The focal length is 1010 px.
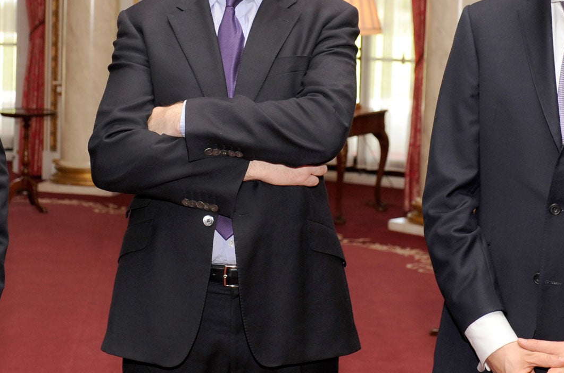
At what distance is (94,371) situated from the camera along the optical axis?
4421 mm

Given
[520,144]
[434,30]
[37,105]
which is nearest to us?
[520,144]

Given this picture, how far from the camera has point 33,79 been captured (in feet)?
33.7

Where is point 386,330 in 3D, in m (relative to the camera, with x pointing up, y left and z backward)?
(-0.74, -0.53, -5.30)

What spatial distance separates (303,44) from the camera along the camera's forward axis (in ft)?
7.25

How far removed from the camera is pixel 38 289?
19.1ft

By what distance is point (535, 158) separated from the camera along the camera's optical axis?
1954 millimetres

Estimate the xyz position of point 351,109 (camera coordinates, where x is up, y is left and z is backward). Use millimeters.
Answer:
(167, -150, -2202)

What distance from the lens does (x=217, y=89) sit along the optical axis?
2146mm

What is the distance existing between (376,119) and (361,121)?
0.30 metres

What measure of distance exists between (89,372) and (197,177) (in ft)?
8.44

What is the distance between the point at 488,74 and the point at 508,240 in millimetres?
324

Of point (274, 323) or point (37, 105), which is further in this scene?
point (37, 105)

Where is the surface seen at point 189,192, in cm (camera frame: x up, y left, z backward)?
(-1, 19, -208)

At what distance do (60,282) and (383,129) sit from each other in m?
3.54

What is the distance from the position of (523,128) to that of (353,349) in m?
0.59

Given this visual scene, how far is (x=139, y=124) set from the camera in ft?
6.97

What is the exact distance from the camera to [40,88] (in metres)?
10.2

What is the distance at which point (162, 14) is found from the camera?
7.19ft

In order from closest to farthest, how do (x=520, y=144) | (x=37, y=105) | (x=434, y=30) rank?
(x=520, y=144)
(x=434, y=30)
(x=37, y=105)

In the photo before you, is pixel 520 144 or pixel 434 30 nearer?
pixel 520 144

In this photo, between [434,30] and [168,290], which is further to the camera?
[434,30]

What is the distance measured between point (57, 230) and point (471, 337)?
586 centimetres
